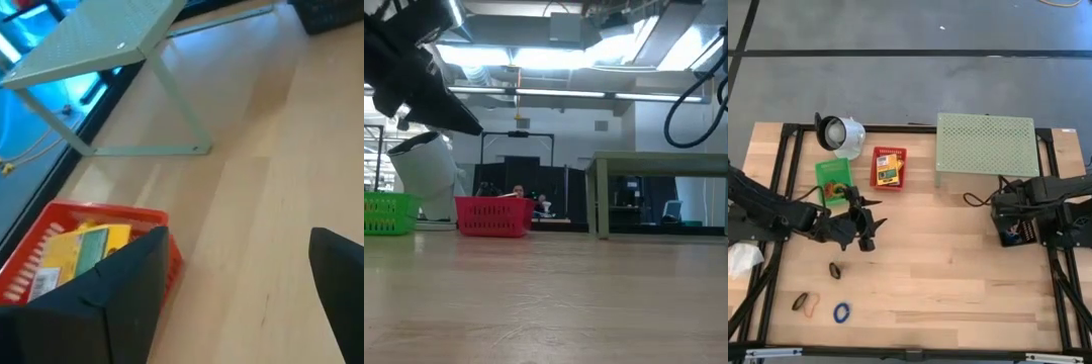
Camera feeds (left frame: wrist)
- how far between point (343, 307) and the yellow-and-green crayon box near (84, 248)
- roughly 21.7 cm
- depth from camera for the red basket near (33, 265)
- roughly 30.9 cm
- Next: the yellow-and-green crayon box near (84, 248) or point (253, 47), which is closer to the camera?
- the yellow-and-green crayon box near (84, 248)
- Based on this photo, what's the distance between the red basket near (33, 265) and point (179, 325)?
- roughly 15.0 cm
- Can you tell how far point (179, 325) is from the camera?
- roughly 24.8 cm
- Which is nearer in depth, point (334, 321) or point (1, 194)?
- point (334, 321)
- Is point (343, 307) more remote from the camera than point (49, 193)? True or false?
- false
